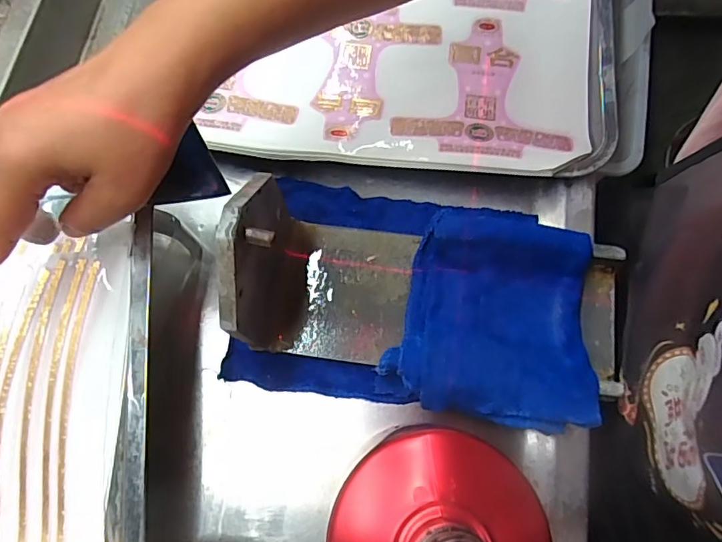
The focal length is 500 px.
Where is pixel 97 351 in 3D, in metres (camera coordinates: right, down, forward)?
(-0.161, 0.049, 0.305)

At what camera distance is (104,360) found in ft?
0.996

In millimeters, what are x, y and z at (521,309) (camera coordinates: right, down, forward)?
(110, 26, 340)

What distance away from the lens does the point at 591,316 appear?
348mm

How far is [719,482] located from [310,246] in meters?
0.275

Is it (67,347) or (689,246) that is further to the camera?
(67,347)

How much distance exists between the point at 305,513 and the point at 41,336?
0.205 meters

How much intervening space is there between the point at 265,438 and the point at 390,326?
11.8cm

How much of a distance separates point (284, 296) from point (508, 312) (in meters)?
0.157

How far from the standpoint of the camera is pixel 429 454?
179mm

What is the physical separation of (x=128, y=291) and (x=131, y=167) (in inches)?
3.72

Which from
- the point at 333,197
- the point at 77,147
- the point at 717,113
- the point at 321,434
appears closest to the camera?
the point at 77,147

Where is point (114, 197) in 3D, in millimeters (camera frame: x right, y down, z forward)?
(-122, -36, 246)

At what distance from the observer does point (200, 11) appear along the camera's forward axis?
231 mm

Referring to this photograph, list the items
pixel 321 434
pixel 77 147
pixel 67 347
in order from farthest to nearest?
1. pixel 321 434
2. pixel 67 347
3. pixel 77 147

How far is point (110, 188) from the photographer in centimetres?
24.2

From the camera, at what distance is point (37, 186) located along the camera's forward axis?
0.767 ft

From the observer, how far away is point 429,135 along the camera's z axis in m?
0.390

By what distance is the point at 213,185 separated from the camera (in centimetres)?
28.6

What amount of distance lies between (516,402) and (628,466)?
162mm

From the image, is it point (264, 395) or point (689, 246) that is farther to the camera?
point (264, 395)

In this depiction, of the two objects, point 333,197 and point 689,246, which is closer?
point 689,246

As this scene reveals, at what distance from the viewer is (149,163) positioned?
0.245 meters
